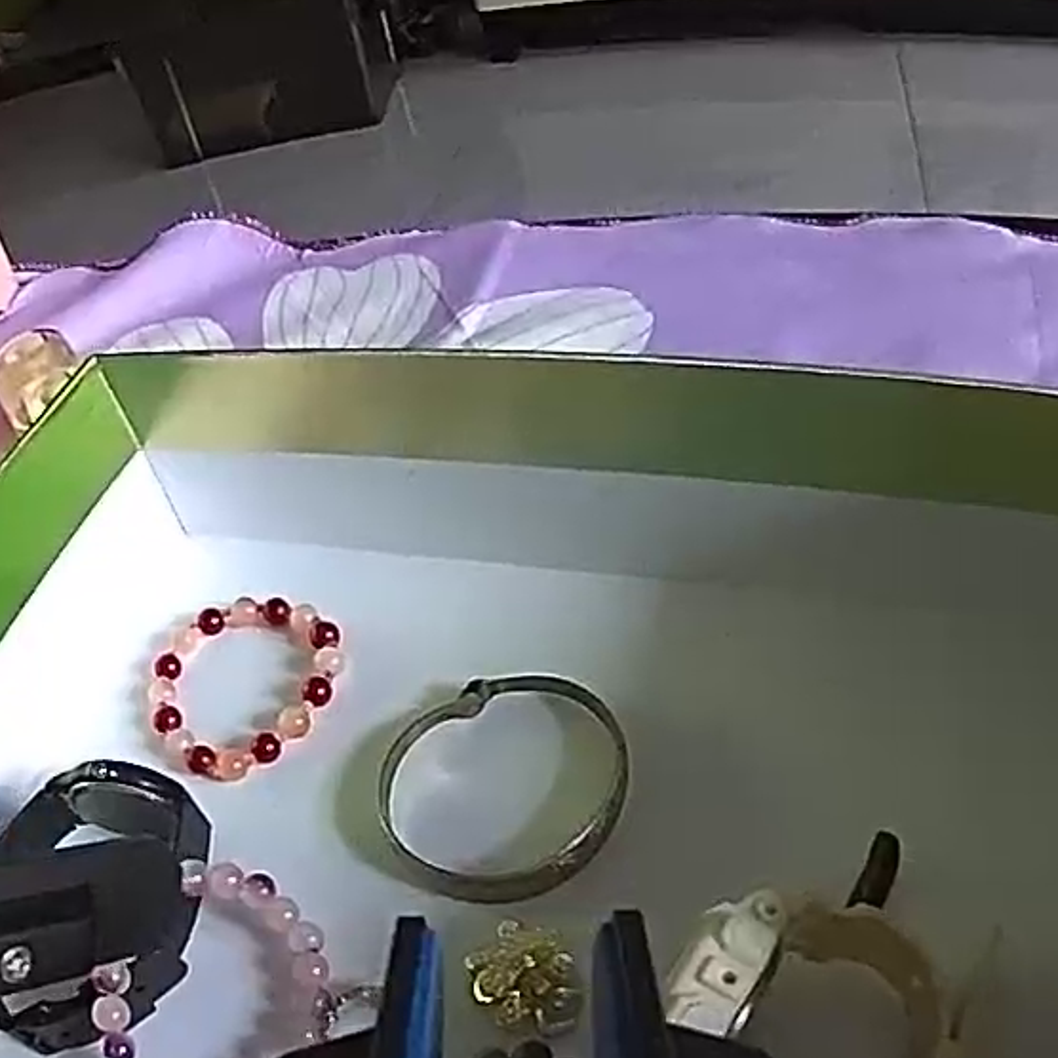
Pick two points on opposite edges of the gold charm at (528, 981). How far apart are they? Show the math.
Physical span ~ 2.4 cm
Edge pixels: (491, 944), (572, 1025)
Span in the image = sqrt((572 - 491)**2 + (1025 - 944)**2) = 115 px
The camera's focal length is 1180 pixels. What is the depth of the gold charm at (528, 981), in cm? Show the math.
Distance from the camera = focal length * physical span / span in the image = 1180 * 2.4 / 115 = 24.6 cm
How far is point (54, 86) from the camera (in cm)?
218.8
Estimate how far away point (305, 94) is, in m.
1.586
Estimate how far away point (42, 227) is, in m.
1.690
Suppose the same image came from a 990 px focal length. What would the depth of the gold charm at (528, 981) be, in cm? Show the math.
Distance from the camera = focal length * physical span / span in the image = 990 * 2.4 / 115 = 20.7 cm
